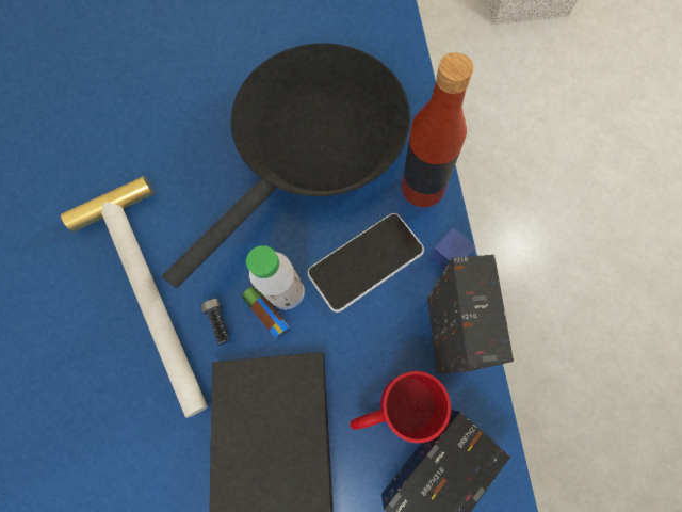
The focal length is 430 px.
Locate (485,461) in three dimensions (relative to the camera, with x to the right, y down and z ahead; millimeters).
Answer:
(143, 204, 419)

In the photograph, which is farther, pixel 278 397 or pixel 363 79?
pixel 363 79

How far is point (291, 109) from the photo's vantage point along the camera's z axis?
63.4cm

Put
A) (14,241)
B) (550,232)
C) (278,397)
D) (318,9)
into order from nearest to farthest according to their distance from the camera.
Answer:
(278,397) → (14,241) → (318,9) → (550,232)

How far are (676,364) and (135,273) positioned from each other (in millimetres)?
1294

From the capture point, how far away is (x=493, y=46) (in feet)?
4.703

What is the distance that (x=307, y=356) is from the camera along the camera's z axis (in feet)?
1.655

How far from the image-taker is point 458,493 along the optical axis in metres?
0.412

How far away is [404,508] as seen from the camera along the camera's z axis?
0.411 m

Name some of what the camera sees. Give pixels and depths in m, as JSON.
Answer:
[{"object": "bottle", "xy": [437, 133], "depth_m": 0.431}, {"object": "battery", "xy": [265, 313], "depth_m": 0.527}, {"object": "box", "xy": [447, 470], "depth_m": 0.419}, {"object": "phone", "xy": [364, 262], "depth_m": 0.552}]

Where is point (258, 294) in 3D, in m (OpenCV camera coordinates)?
(-0.101, 0.048, 0.537)

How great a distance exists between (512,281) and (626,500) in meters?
0.595

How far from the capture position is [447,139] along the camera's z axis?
43.4 cm

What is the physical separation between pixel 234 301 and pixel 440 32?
1.316 m

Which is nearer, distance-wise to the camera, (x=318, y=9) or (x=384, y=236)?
(x=384, y=236)

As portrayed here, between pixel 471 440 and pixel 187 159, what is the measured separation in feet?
1.678

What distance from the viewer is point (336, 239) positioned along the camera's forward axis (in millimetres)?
573

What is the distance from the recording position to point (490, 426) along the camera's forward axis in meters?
0.491
